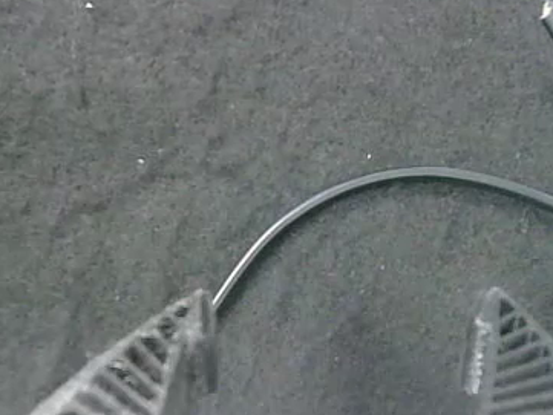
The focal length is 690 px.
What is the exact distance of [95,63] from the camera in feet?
0.604

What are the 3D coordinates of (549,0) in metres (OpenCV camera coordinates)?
(0.075, -0.057, 0.194)

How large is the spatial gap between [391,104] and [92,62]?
8.0 centimetres

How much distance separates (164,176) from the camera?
6.99 inches

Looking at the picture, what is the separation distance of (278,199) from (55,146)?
58 millimetres

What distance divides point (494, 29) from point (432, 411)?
103 mm

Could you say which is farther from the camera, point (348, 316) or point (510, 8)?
point (510, 8)

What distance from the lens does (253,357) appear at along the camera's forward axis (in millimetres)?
168

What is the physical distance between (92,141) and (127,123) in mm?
10

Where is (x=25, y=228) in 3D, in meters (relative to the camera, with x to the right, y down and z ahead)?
(-0.062, 0.005, 0.173)

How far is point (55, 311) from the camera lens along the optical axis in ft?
0.552

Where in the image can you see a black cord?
[411, 173]

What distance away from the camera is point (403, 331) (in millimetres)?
171

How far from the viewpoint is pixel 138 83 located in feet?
0.602

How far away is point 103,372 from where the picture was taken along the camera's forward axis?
10.5cm

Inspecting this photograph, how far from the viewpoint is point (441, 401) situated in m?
0.167
